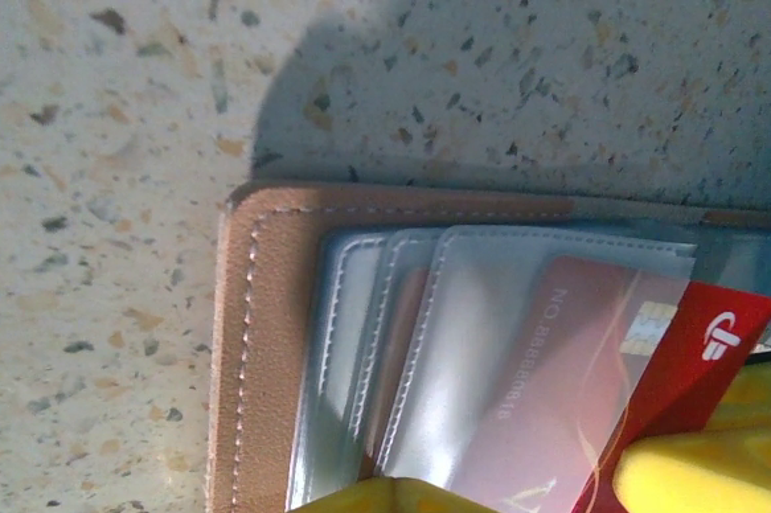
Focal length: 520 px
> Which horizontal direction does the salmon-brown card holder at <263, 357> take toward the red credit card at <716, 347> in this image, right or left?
Right.
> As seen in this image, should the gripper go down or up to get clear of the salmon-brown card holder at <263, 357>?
Down.
